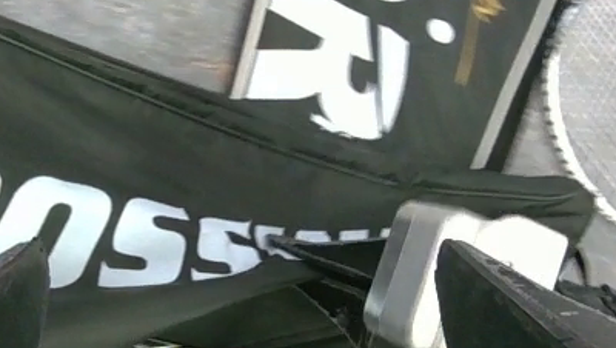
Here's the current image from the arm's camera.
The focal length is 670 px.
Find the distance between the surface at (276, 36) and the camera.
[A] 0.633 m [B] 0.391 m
B
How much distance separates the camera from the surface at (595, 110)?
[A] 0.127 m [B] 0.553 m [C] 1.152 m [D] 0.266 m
B
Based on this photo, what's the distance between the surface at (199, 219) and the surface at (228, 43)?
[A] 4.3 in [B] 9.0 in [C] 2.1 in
A
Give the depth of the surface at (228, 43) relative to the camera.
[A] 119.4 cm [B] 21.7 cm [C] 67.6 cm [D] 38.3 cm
D
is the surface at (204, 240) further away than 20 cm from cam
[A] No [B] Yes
B
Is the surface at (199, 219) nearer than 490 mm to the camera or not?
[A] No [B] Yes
B
